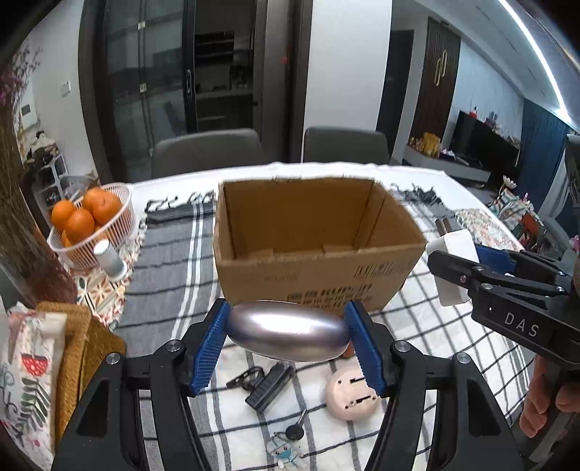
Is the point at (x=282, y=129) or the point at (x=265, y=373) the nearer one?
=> The point at (x=265, y=373)
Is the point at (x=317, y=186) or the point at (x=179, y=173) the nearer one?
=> The point at (x=317, y=186)
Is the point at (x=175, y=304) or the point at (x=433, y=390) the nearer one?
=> The point at (x=433, y=390)
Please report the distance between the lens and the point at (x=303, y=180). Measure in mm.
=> 301 millimeters
